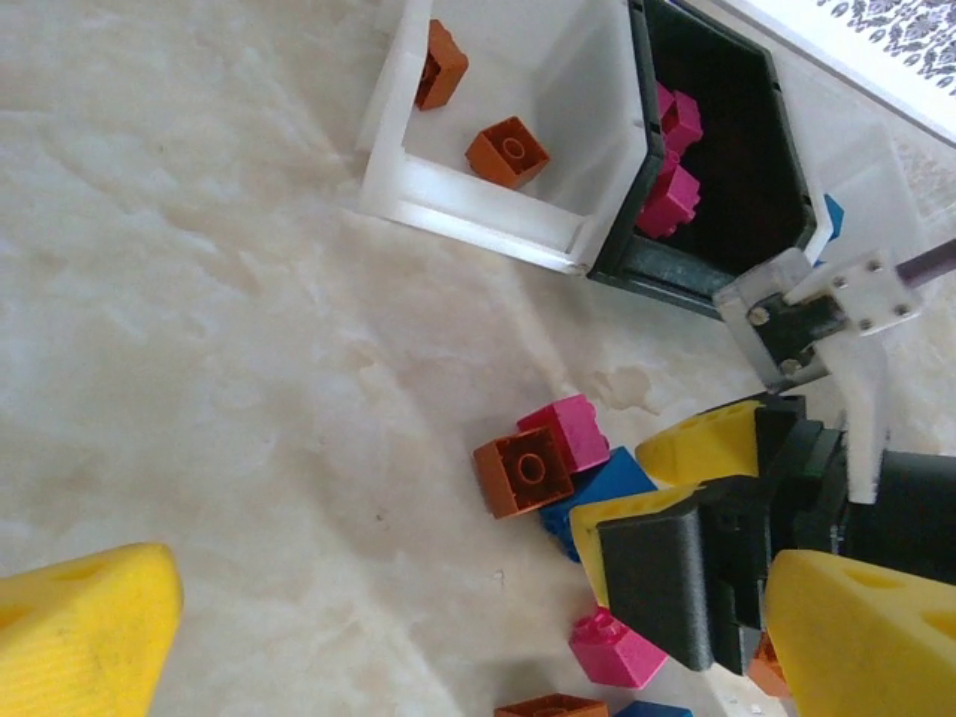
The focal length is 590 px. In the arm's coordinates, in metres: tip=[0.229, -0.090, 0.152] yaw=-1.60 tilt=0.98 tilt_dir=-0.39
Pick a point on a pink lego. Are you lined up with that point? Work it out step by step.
Pink lego: at (616, 657)
Spot straight below the gripper: (286, 608)
Error right in the picture ≈ 0.124 m
Error up in the picture ≈ -0.016 m
Picture right, in the arm's axes = (cos(yaw), sin(yaw)) = (cos(-1.60), sin(-1.60)) = (-0.029, -1.000)
Picture up, in the arm's axes = (-sin(yaw), cos(yaw)) = (1.000, -0.029)
Move = error right × picture right + error up × picture up = 0.124 × (-0.029, -1.000) + (-0.016) × (1.000, -0.029) = (-0.020, -0.124) m
Goal = tip + move = (0.229, -0.090) + (-0.020, -0.124) = (0.209, -0.214) m
Distance to move = √((-0.020)² + (-0.124)²) = 0.126 m
Lined up (within 0.02 m)? 0.126 ≥ 0.02, so no
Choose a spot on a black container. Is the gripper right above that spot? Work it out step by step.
Black container: at (755, 209)
Spot straight below the gripper: (286, 608)
Error right in the picture ≈ 0.234 m
Error up in the picture ≈ 0.225 m
Picture right, in the arm's axes = (cos(yaw), sin(yaw)) = (cos(-1.60), sin(-1.60)) = (-0.029, -1.000)
Picture up, in the arm's axes = (-sin(yaw), cos(yaw)) = (1.000, -0.029)
Move = error right × picture right + error up × picture up = 0.234 × (-0.029, -1.000) + 0.225 × (1.000, -0.029) = (0.218, -0.241) m
Goal = tip + move = (0.229, -0.090) + (0.218, -0.241) = (0.447, -0.331) m
Distance to move = √(0.218² + (-0.241)²) = 0.325 m
Lined up (within 0.02 m)? 0.325 ≥ 0.02, so no
